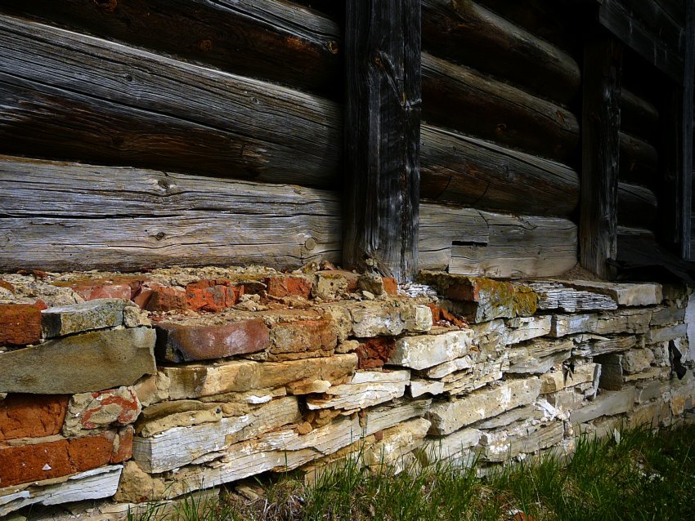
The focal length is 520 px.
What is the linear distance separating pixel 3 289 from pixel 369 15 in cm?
178

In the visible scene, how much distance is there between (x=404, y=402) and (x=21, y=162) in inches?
63.5

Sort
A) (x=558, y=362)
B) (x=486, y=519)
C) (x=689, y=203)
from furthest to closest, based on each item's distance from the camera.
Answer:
(x=689, y=203) > (x=558, y=362) > (x=486, y=519)

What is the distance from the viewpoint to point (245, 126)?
207cm

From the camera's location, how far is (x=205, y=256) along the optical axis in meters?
2.01

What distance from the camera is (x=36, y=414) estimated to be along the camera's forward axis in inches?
49.6

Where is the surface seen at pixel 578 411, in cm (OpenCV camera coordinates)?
(136, 89, 306)

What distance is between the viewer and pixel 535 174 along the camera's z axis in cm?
345

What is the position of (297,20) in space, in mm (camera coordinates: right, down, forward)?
(-213, -1015, 2195)

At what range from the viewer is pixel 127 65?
1781 mm

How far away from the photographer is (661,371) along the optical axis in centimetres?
378

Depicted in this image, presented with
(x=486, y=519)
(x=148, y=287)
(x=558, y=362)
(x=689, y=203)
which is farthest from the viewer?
(x=689, y=203)

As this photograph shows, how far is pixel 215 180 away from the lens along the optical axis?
80.7 inches

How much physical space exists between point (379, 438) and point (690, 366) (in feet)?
10.9

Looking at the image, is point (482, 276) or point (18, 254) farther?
point (482, 276)

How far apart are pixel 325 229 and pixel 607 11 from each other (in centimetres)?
291

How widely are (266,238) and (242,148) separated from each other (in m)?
0.38

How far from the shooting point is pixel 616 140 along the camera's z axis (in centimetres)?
392

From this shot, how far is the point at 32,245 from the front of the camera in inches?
65.4

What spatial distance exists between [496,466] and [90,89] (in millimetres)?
2338

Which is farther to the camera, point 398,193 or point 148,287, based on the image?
point 398,193

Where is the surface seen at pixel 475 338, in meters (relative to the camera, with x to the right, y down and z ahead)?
(0.59, 0.36, 2.38)

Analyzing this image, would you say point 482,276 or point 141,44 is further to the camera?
point 482,276
